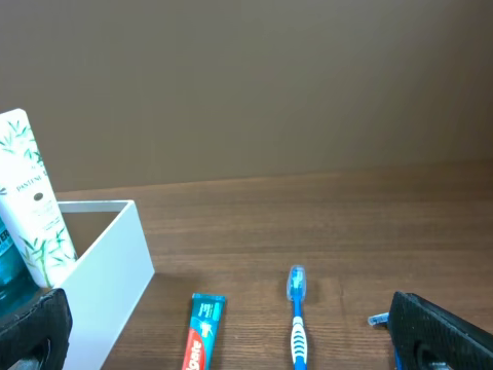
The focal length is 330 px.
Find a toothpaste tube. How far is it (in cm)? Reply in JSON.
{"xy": [207, 303], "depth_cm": 33.6}
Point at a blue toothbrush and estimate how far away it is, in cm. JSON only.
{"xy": [297, 272], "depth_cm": 34.4}
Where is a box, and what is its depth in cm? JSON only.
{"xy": [108, 281], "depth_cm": 30.9}
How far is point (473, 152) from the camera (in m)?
0.578
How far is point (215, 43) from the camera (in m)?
0.527
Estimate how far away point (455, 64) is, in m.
0.515
